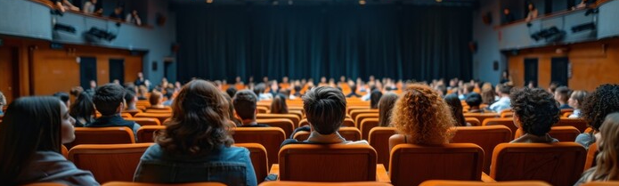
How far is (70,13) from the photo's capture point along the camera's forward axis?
42.6 feet

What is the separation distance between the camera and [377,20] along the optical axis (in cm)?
2147

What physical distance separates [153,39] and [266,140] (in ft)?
51.1

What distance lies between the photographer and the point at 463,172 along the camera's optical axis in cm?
261

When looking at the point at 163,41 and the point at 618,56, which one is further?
the point at 163,41

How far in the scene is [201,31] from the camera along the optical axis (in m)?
21.2

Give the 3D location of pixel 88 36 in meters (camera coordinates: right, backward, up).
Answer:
(-5.87, -13.83, 1.52)

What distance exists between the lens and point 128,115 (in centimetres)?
550

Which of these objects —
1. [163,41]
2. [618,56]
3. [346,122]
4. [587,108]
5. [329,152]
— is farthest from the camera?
[163,41]

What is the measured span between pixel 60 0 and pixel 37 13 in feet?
7.88

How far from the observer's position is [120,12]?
16.7 metres

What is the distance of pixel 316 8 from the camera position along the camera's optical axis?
21.6 m

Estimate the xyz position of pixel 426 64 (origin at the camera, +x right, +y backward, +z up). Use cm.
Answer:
(485, -2119, 118)

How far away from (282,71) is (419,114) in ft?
62.6

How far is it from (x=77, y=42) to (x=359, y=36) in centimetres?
1163

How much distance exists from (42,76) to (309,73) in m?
10.8

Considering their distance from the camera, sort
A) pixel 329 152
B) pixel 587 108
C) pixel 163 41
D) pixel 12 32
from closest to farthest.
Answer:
1. pixel 329 152
2. pixel 587 108
3. pixel 12 32
4. pixel 163 41

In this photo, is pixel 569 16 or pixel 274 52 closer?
pixel 569 16

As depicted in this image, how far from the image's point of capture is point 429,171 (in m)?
2.60

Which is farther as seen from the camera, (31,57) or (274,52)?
(274,52)

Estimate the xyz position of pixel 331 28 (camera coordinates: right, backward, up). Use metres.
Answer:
(0.94, -21.68, 2.75)

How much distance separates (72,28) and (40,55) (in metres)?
1.44

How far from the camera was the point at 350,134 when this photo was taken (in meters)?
3.91
